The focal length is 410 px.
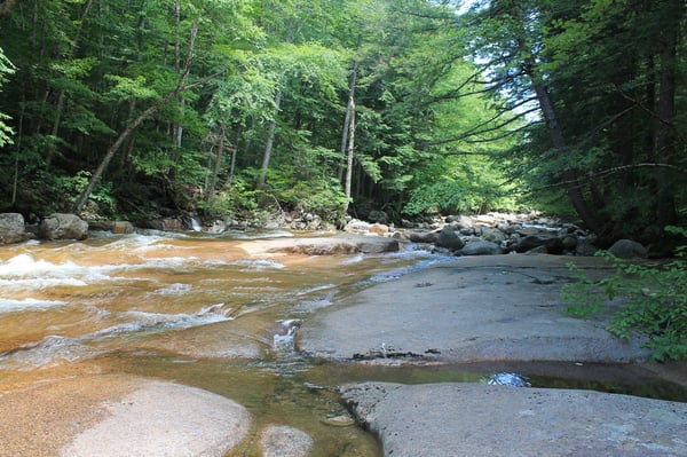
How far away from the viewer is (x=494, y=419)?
206 centimetres

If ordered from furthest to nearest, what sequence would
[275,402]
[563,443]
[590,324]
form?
[590,324], [275,402], [563,443]

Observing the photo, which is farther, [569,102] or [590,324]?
[569,102]

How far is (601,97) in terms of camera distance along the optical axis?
890 centimetres

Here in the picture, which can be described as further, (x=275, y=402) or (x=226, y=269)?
(x=226, y=269)

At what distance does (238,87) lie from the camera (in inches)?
529

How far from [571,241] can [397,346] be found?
9.87 metres

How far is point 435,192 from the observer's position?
7375 millimetres

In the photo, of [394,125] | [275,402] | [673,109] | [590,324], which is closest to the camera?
[275,402]

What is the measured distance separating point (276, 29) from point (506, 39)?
1598 cm

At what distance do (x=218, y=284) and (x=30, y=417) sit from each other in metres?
4.19

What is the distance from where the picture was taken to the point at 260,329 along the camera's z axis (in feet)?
13.3

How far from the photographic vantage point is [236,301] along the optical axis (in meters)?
5.28

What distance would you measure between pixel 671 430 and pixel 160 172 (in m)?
16.8

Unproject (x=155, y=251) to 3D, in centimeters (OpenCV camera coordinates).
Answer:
(-408, 50, 898)

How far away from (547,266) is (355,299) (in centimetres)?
365

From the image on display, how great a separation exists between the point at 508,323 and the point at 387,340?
1171 mm

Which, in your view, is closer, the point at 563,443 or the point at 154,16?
the point at 563,443

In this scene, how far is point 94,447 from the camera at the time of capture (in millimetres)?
1832

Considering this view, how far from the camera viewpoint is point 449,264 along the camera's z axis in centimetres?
772

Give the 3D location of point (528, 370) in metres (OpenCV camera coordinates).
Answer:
(1.38, 1.06, 3.09)

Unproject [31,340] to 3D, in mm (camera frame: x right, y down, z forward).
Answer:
(-2775, 998, 3689)

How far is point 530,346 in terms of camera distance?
338 centimetres
